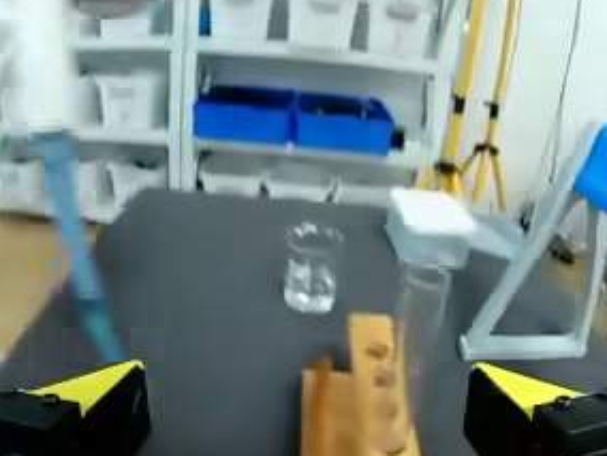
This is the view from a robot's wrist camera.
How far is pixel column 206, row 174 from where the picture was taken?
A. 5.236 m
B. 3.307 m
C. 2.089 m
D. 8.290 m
C
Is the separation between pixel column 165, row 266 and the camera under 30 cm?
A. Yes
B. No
B
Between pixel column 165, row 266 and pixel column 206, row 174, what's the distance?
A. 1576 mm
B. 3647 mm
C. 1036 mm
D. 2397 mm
A
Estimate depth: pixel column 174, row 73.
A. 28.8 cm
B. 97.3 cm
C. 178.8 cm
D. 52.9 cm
C
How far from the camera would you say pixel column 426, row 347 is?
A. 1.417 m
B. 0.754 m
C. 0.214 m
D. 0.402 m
C
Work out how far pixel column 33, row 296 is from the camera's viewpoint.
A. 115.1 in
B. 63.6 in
B
